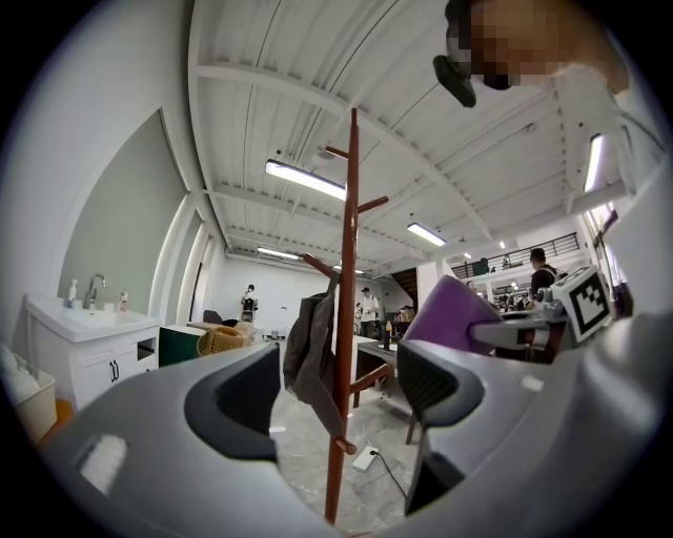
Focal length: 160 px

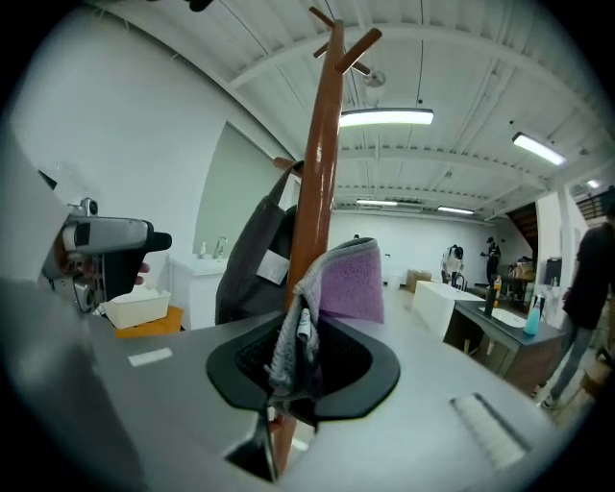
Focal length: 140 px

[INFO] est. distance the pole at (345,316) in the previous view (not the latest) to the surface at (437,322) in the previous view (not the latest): 0.154 m
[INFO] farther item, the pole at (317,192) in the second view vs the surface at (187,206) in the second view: the surface at (187,206) in the second view
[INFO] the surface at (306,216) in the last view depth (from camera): 0.119 m
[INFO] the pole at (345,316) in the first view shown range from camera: 0.281 m
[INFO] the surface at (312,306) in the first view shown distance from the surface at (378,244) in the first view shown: 3.830 m
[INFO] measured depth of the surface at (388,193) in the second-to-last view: 2.260 m
